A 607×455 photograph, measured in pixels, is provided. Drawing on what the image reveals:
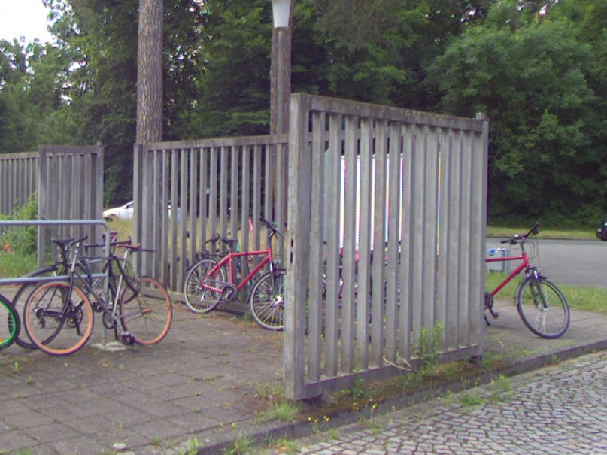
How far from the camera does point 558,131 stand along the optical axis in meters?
41.4

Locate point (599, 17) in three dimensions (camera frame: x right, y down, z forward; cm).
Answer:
(1848, -1306, 5324)

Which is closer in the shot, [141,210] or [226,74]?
[141,210]

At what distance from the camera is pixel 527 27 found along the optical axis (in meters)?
42.1

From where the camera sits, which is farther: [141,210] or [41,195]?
[41,195]

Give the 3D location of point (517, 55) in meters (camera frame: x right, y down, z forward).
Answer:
(10.91, -8.84, 42.81)

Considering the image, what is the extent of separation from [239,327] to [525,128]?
44020 millimetres

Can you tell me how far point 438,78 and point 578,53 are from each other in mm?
7977

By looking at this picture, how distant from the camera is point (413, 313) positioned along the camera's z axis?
256 inches

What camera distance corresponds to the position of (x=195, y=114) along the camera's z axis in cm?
4944

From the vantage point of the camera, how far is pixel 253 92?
37272 millimetres

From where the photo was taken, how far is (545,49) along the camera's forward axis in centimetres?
4273

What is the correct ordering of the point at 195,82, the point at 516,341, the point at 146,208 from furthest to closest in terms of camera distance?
1. the point at 195,82
2. the point at 146,208
3. the point at 516,341

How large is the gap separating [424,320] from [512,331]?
10.2 feet

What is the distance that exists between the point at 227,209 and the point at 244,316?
1405 millimetres

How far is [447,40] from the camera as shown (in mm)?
47796

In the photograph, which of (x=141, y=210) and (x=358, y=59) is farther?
(x=358, y=59)

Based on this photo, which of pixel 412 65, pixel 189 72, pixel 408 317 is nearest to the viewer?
pixel 408 317

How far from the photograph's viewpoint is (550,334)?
9.43 metres

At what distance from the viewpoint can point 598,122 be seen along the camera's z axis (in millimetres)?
47401

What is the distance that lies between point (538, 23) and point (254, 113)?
15.9m

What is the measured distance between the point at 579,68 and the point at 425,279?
39.1 metres

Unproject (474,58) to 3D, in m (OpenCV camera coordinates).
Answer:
(8.34, -8.34, 40.68)
